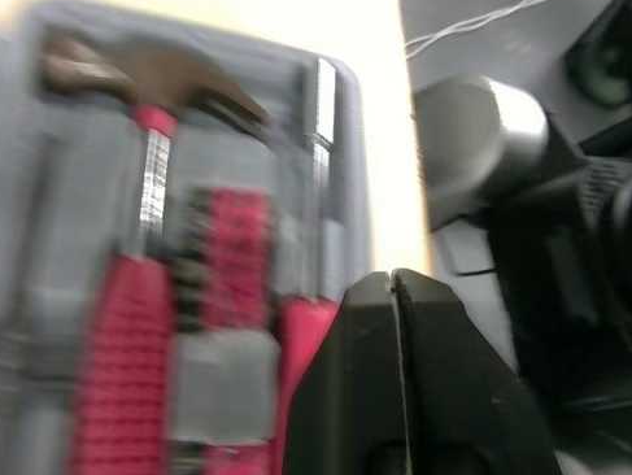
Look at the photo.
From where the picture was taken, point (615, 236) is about 235 millimetres away.
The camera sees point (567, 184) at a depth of 266 millimetres.
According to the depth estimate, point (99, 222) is 151 millimetres from the camera.
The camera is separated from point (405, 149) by 209 millimetres.
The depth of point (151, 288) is 145 millimetres.
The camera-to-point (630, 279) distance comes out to 227 millimetres.
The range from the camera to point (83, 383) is 132 millimetres.
